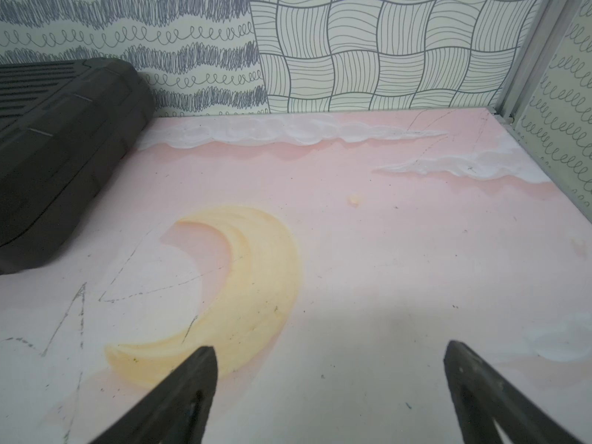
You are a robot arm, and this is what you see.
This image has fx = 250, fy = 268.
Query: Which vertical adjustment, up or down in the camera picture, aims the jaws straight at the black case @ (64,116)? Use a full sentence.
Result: Seen from the hand camera, aiming at the black case calls for a shift up.
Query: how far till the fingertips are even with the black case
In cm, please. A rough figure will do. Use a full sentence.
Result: In the gripper's forward direction, the gap from the tips to the black case measures 18 centimetres.
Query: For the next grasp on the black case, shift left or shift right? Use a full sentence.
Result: To bring the tool in line with the black case, nudge it left.
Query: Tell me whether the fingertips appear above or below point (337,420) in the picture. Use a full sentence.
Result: In the picture, the fingertips are above point (337,420).
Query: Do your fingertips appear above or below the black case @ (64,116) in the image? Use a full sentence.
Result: In the image, the fingertips are below the black case @ (64,116).
